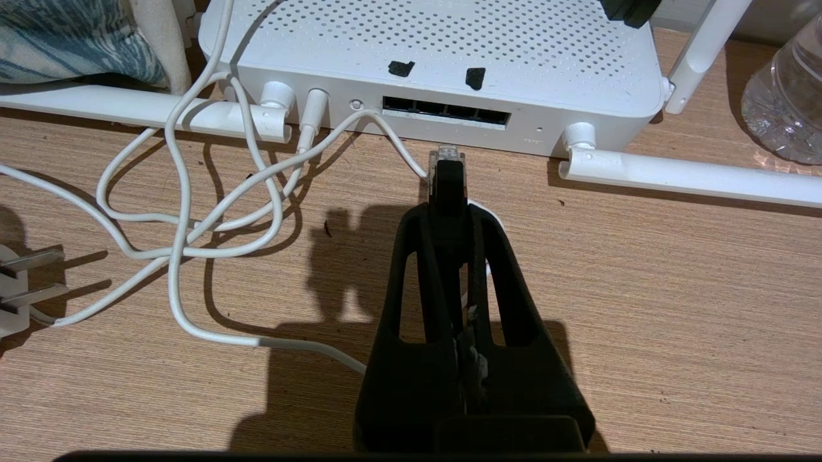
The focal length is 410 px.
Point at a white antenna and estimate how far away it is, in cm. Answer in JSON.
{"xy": [711, 26], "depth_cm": 16.0}
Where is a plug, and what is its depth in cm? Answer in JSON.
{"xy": [18, 297], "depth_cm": 13.9}
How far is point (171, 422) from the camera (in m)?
0.150
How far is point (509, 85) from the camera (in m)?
0.166
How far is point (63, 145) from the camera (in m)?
0.189
